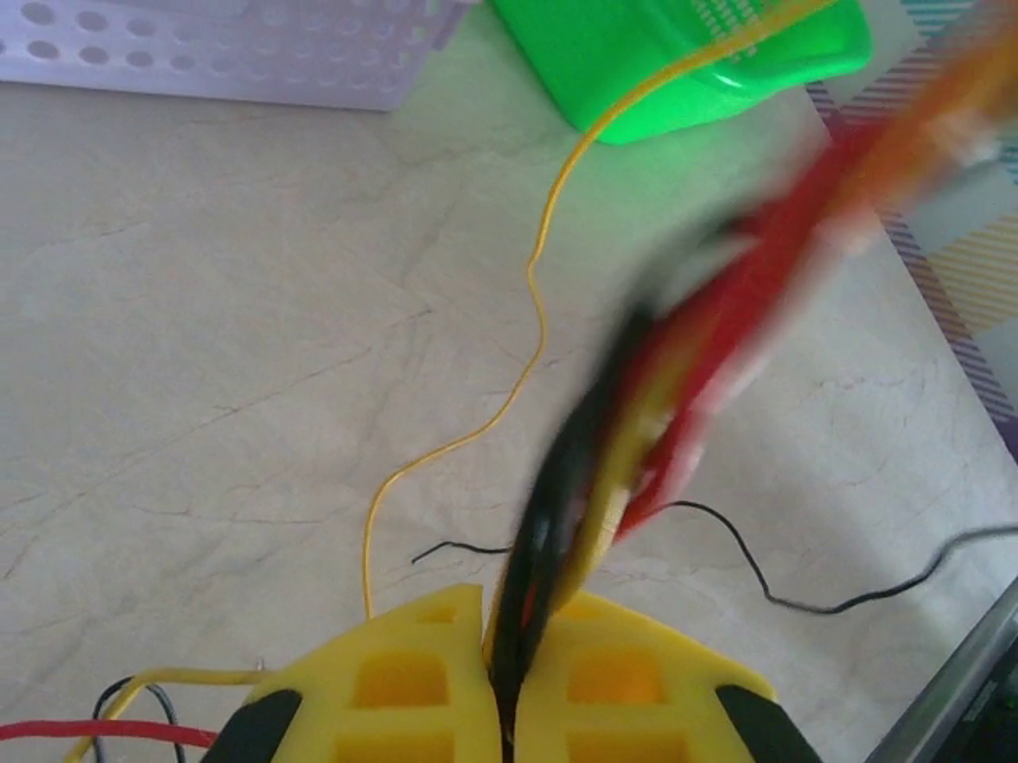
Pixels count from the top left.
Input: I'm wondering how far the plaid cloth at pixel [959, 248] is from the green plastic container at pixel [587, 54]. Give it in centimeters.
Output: They're about 47 centimetres apart.
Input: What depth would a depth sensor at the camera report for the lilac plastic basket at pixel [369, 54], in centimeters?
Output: The depth is 27 centimetres.
